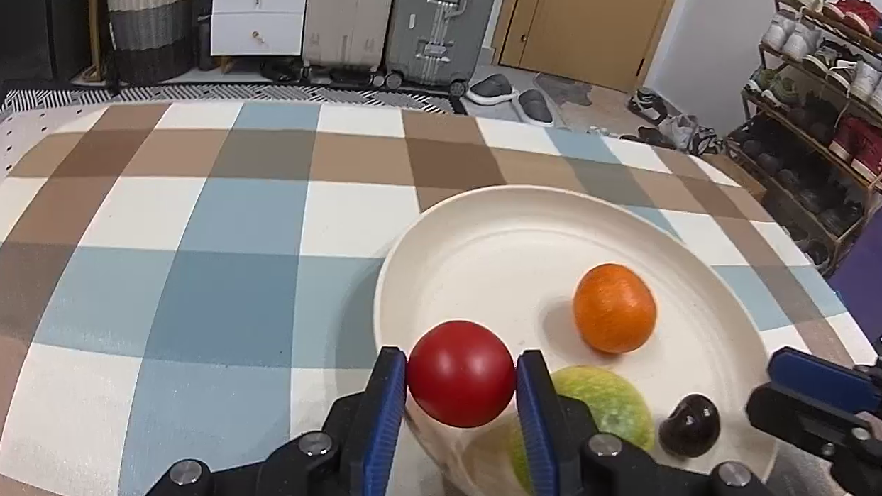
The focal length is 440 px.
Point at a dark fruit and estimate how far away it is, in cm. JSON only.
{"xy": [690, 423], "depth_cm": 15.1}
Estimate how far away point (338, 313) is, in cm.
18.4
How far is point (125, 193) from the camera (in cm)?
20.3
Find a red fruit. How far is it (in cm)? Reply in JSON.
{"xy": [461, 382], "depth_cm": 11.4}
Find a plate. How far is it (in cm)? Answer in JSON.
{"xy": [473, 223], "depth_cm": 22.5}
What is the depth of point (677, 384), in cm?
18.9
